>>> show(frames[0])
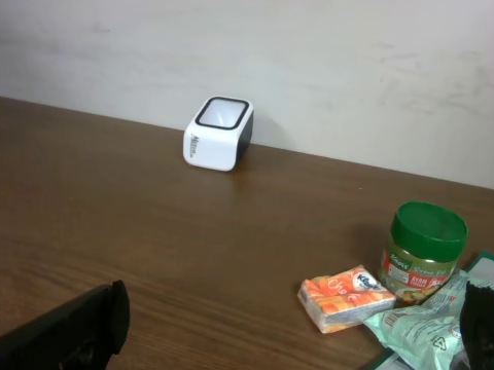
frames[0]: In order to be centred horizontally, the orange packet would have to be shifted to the left.
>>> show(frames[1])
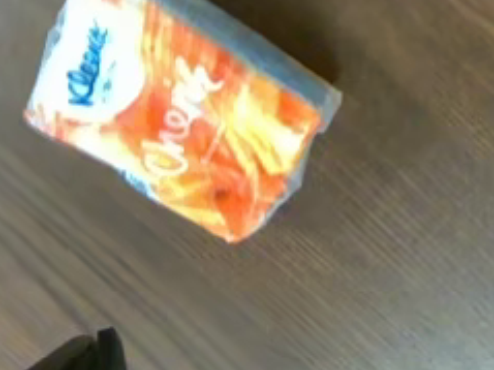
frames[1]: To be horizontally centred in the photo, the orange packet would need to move right.
